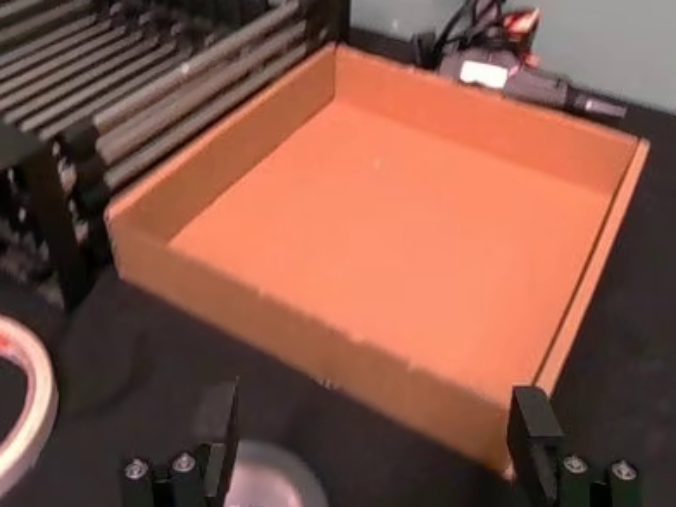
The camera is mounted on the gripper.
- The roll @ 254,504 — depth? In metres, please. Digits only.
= 0.247
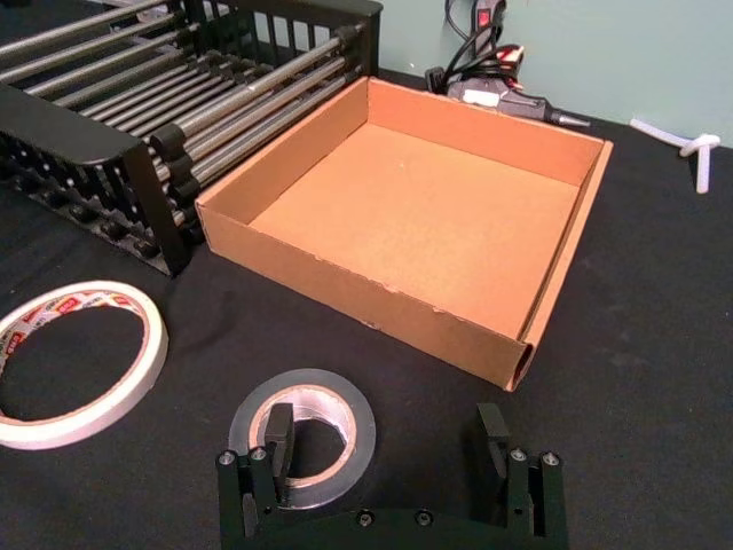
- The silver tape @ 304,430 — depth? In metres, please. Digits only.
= 0.209
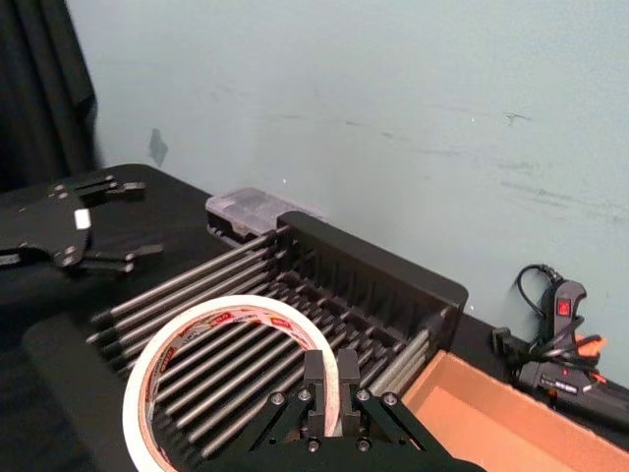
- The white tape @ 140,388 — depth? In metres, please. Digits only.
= 0.168
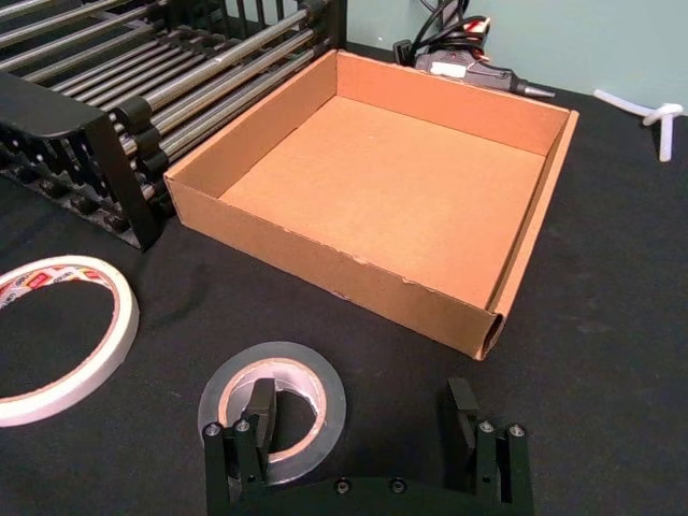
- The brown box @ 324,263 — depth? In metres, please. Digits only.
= 0.221
